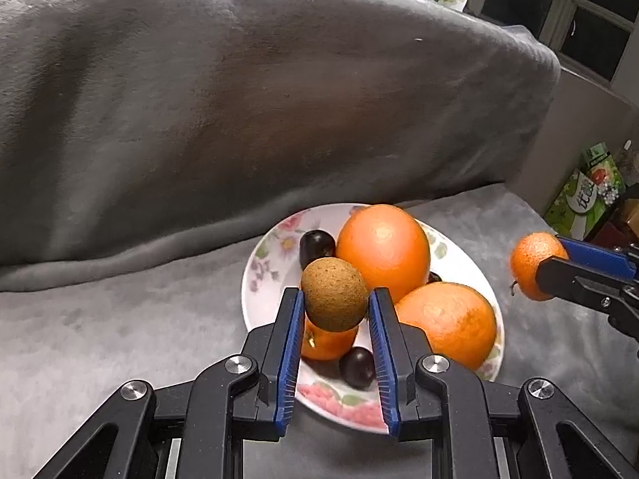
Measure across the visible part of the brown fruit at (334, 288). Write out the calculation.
Actual size ≈ 2.7 cm
Opposite edges: (327, 257), (343, 330)
Apparent size = √((343 - 327)² + (330 - 257)²) = 75 px
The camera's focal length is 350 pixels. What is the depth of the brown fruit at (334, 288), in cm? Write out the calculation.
Distance from the camera = focal length · actual size / apparent size = 350 · 2.7 / 75 = 12.6 cm
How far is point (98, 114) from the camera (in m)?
0.16
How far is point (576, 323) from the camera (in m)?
0.26
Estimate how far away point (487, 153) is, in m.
0.38
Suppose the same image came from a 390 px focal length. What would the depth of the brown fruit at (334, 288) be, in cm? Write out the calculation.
Distance from the camera = focal length · actual size / apparent size = 390 · 2.7 / 75 = 14.0 cm
